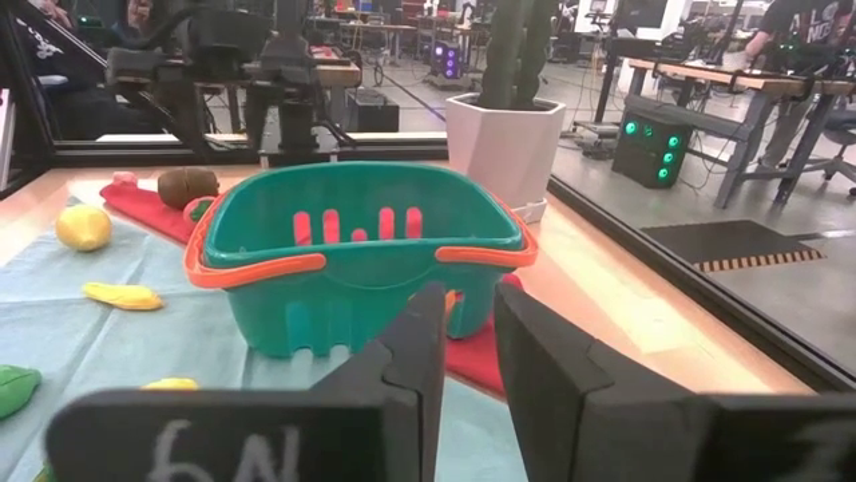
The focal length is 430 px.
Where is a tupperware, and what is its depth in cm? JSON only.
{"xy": [355, 261], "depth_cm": 26.5}
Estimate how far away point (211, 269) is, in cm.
25.2
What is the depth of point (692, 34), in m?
2.908
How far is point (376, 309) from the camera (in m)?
0.295
